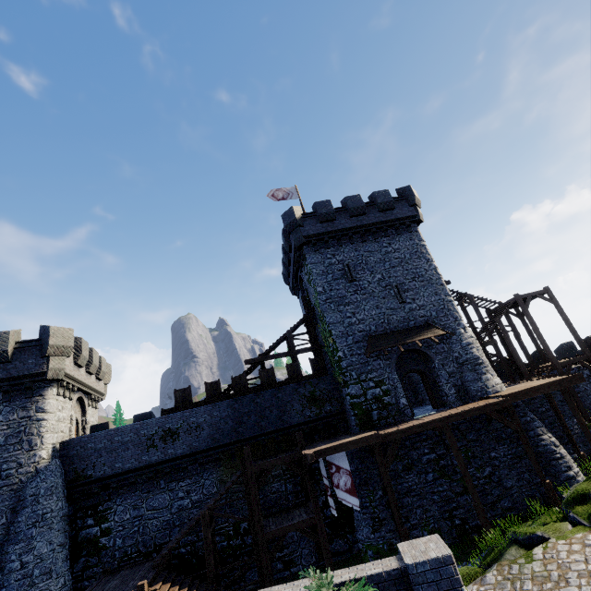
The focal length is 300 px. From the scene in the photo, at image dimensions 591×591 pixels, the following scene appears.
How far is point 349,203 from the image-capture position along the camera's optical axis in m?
23.8

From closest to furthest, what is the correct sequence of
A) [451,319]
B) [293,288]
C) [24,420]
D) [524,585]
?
[524,585] < [24,420] < [451,319] < [293,288]

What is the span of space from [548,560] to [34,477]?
2248 cm

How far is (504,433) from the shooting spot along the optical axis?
18.0 meters

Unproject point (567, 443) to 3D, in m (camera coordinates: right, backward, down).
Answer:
(18.45, -20.05, 10.05)

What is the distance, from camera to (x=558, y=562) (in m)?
8.32

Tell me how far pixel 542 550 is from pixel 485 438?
9783 millimetres

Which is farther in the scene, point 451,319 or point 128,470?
point 451,319

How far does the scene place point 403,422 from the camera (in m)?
18.2

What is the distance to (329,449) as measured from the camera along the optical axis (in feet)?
49.5

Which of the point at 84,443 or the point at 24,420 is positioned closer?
the point at 24,420

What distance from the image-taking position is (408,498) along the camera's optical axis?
16.2m

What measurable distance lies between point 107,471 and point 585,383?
35.0m

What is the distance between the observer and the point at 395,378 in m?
19.4

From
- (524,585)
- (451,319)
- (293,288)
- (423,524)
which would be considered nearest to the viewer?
(524,585)

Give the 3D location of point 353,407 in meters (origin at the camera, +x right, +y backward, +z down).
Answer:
(3.68, -18.86, 7.16)

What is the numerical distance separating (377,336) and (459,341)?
578 cm

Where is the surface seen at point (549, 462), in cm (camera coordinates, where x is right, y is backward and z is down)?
(1449, -1683, 949)

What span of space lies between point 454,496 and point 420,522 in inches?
94.6

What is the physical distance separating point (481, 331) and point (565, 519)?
16346mm

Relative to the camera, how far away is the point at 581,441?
20203 millimetres

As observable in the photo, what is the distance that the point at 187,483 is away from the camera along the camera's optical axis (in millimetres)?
18266

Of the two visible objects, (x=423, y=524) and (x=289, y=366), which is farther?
(x=289, y=366)
